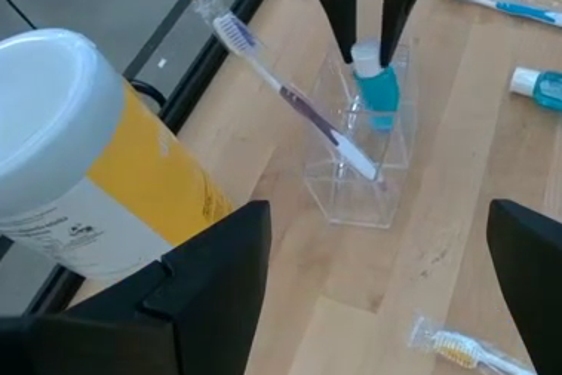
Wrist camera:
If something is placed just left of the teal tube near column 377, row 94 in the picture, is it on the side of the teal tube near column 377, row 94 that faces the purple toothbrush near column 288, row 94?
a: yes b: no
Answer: a
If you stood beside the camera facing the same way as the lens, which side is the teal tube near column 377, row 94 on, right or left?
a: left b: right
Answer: b
